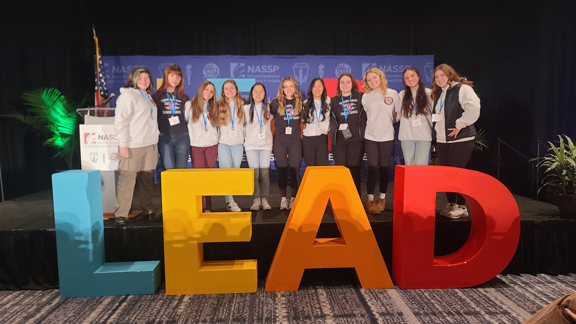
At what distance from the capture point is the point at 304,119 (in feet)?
9.95

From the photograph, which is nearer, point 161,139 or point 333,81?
point 161,139

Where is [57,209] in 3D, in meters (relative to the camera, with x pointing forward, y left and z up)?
(2.16, 1.60, -0.33)

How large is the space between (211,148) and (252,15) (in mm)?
3410

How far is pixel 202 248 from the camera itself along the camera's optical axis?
91.8 inches

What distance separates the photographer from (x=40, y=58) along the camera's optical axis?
4352 millimetres

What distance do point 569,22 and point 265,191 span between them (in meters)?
3.78

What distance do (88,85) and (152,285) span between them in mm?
4460

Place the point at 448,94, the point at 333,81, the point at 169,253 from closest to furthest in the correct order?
the point at 169,253 → the point at 448,94 → the point at 333,81

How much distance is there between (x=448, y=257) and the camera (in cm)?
246

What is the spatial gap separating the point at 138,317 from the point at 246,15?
4927 millimetres

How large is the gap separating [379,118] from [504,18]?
2.83 meters

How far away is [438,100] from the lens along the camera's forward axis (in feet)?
9.50

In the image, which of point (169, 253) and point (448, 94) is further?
point (448, 94)

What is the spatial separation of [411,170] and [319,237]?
0.89 meters

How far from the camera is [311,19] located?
213 inches

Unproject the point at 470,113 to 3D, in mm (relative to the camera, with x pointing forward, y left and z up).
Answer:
(2701, -1581, 423)

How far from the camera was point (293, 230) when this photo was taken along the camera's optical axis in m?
2.19

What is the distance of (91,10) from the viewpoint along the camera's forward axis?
17.0ft

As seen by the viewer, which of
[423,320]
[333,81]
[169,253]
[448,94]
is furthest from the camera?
[333,81]

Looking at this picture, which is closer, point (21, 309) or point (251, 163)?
point (21, 309)

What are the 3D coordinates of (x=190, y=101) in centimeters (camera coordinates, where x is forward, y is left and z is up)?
(296, 93, 57)

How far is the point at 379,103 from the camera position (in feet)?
9.90
